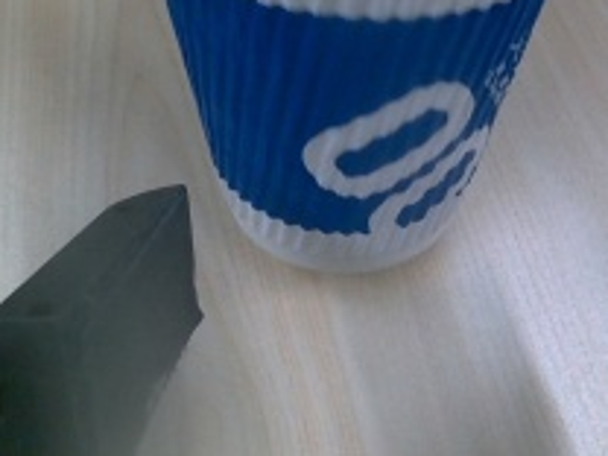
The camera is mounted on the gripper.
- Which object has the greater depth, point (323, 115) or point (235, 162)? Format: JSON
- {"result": "point (235, 162)"}
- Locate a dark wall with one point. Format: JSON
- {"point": null}
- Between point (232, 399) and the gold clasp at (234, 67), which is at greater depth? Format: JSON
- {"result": null}
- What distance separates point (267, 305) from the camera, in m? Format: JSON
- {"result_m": 0.157}
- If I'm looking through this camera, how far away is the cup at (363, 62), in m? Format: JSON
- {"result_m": 0.090}
